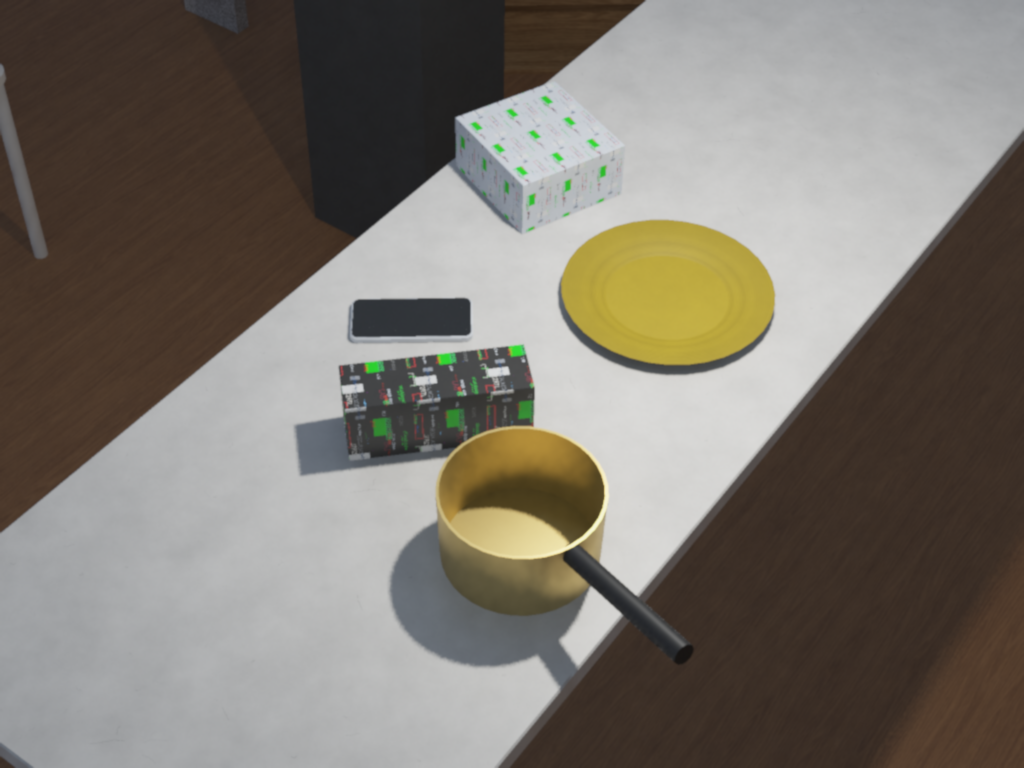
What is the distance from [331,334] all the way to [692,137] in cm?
58.7

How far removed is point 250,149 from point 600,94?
161.1 centimetres

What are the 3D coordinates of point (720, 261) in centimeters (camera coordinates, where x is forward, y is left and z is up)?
(193.8, -25.2, 14.8)

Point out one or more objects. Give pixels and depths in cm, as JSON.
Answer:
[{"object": "pot", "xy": [533, 516], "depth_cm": 166.6}, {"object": "plate", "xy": [668, 292], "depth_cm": 190.6}]

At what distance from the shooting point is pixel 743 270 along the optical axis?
1.923m

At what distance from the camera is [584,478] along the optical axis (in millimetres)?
1633

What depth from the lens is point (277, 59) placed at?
3.869 m

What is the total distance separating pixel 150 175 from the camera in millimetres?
3556

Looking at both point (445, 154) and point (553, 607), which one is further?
point (445, 154)

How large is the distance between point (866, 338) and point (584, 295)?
1.473m

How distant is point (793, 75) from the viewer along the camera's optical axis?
2.223 metres

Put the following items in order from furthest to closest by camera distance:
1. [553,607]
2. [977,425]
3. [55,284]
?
1. [55,284]
2. [977,425]
3. [553,607]

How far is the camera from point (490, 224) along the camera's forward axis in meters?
1.995

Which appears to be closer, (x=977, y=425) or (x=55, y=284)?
(x=977, y=425)

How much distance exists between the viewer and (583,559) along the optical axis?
59.40 inches

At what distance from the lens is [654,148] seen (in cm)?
210.5

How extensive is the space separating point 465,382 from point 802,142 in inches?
26.98

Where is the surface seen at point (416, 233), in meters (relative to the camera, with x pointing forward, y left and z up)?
(1.981, 0.118, 0.186)
